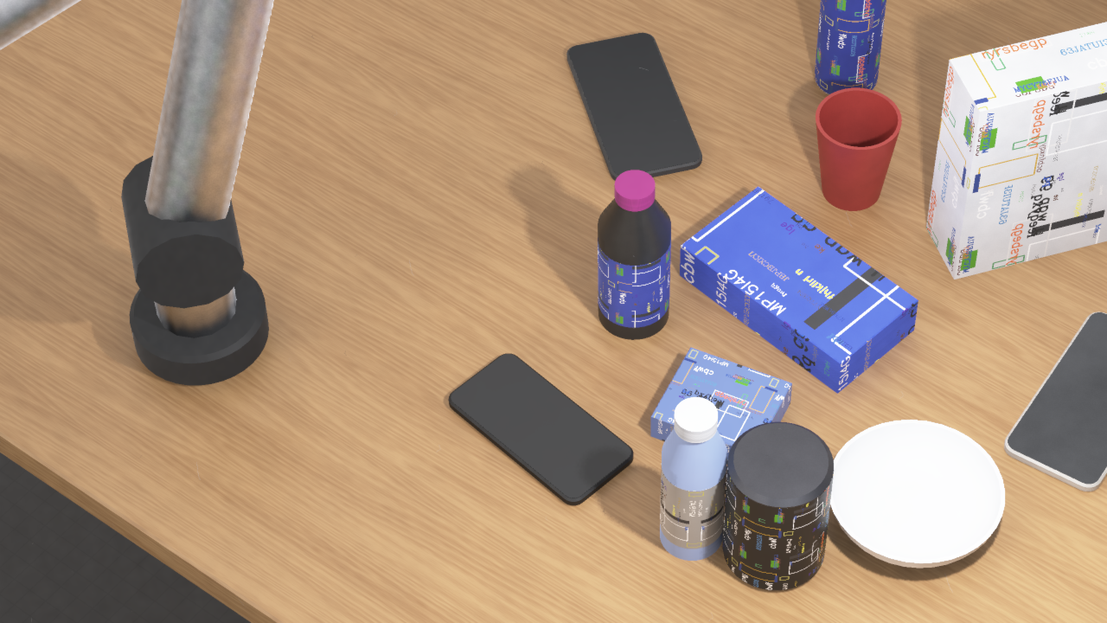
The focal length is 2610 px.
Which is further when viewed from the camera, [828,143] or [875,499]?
[828,143]

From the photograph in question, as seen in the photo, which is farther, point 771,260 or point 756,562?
point 771,260

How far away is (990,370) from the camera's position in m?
2.003

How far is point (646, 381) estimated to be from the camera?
200.2 cm

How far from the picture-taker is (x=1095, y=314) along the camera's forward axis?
202.6 cm

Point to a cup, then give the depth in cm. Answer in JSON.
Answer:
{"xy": [855, 145], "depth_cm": 212.0}

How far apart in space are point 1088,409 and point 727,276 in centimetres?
29.1

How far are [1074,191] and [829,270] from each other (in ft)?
0.653

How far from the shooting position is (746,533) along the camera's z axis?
1832 millimetres

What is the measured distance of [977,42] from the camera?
2.232 meters

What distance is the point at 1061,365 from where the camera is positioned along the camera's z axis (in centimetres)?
199.4

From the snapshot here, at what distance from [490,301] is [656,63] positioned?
0.289 meters

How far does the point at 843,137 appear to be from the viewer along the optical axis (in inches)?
83.20

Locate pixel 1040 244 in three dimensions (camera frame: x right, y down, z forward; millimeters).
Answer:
(384, -53, 2061)

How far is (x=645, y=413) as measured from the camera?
6.503 ft

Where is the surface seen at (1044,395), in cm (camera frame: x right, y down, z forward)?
(37.1, 6.4, 197.6)

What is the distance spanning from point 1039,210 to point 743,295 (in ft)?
0.788

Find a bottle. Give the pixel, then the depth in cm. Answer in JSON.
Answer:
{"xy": [693, 482], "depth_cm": 182.1}

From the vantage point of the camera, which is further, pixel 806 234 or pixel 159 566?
pixel 159 566
